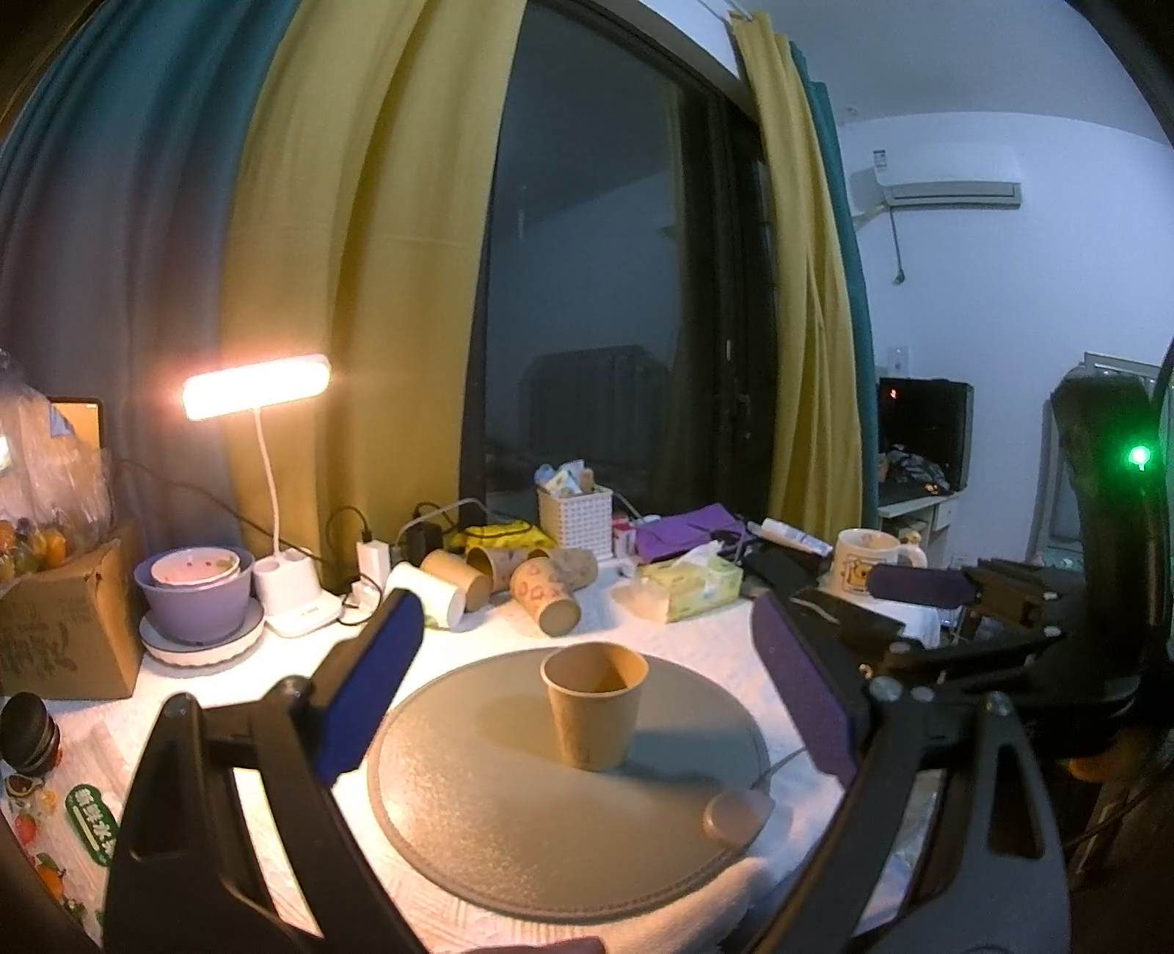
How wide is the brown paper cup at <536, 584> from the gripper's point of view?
about 5.5cm
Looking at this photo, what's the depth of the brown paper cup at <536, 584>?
about 51.1cm
